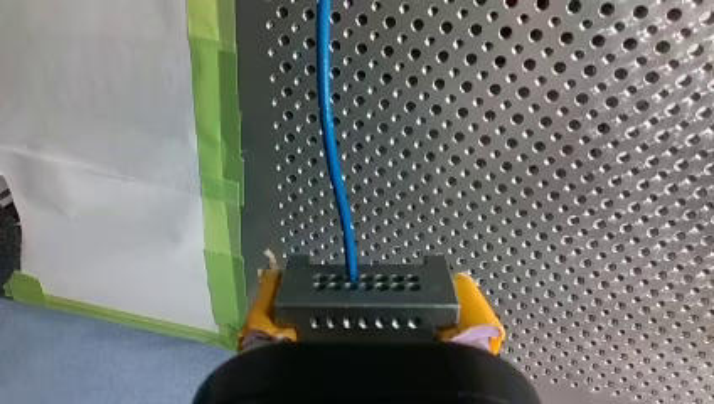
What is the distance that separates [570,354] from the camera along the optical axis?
1.615ft

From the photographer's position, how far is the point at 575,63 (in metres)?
0.348

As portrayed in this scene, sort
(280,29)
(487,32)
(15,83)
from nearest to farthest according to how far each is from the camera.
(487,32), (280,29), (15,83)

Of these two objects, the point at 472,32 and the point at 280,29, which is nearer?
the point at 472,32

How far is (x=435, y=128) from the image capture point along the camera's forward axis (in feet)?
1.304

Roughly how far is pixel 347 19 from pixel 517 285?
0.273 meters

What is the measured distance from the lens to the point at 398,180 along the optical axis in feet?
1.413

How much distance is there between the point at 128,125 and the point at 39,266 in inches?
10.93

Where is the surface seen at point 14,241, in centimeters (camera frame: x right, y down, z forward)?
(-41.1, 3.0, 60.6)

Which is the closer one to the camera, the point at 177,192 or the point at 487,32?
the point at 487,32

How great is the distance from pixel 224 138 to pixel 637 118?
0.326 metres

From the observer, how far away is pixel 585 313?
462 mm

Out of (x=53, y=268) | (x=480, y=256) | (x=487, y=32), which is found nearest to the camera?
(x=487, y=32)

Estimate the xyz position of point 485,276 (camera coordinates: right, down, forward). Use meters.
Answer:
(0.116, 0.056, 0.465)

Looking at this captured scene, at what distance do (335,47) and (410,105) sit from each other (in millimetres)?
71

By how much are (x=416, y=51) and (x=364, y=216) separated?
0.510ft

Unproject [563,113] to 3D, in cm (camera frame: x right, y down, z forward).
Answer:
(14.8, -7.5, 37.0)

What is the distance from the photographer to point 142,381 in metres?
0.707

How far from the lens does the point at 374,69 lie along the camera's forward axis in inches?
15.06

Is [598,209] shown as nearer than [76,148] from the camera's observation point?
Yes

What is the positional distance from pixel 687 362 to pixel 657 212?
168 millimetres

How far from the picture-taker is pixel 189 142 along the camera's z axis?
1.512 ft

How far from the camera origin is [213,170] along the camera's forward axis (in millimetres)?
469
